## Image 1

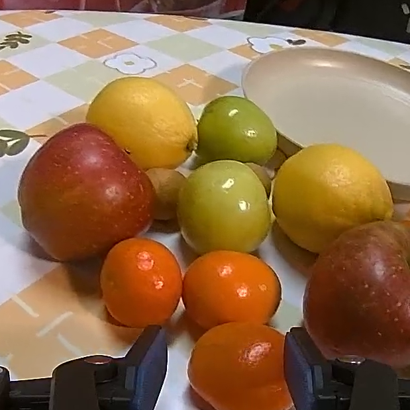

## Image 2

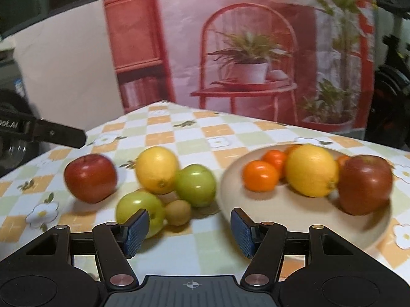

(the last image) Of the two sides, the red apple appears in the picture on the left.
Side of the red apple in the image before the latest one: left.
